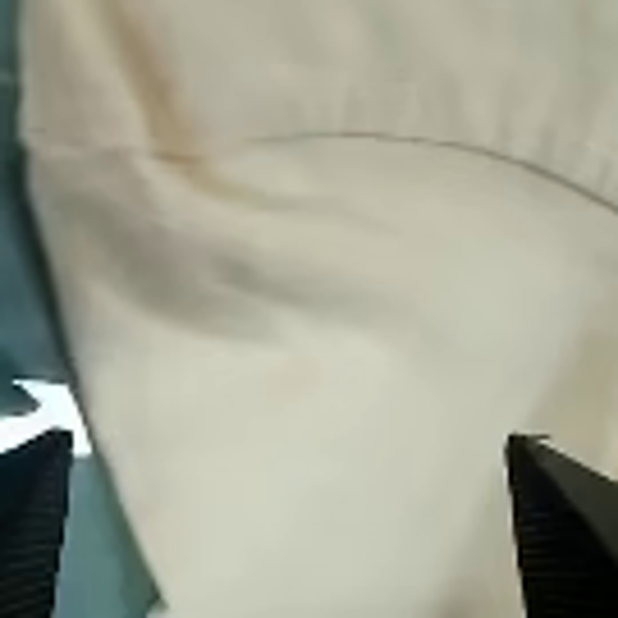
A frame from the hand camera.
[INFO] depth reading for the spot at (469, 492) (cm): 28.0
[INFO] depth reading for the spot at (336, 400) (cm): 22.5
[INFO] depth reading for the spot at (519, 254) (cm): 23.9
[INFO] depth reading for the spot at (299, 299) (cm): 20.0
